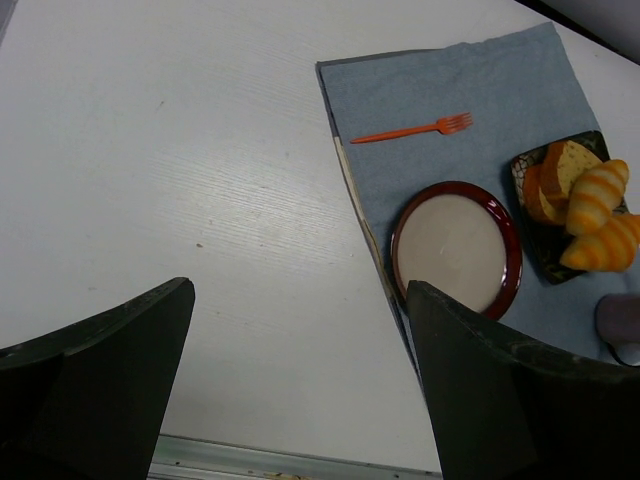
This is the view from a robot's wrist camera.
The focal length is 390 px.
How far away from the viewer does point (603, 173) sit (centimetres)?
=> 51 centimetres
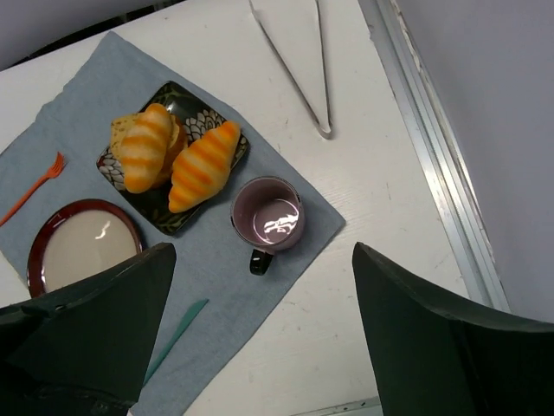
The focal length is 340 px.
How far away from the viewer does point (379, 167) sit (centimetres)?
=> 49 centimetres
